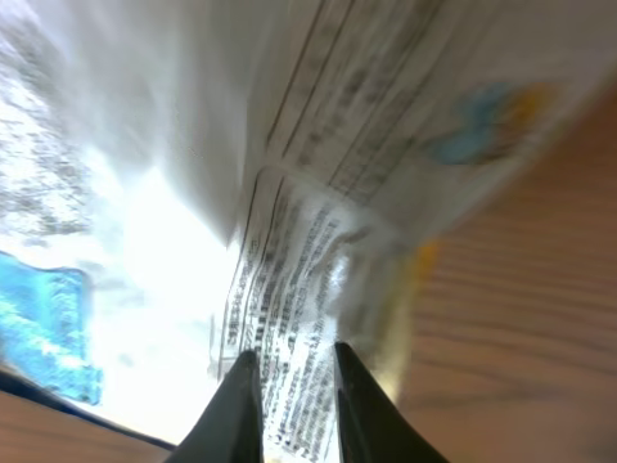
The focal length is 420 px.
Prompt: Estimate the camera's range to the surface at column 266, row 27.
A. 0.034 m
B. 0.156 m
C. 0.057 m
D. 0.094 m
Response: D.

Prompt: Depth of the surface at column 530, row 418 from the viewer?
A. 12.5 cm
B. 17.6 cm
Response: B.

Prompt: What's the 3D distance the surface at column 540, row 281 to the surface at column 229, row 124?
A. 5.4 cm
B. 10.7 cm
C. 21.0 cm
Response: B.

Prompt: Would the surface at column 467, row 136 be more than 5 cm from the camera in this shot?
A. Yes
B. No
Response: A.

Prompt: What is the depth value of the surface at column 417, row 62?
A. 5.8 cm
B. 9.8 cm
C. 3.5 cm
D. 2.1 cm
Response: B.

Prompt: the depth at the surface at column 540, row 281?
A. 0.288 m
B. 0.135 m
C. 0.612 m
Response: B.

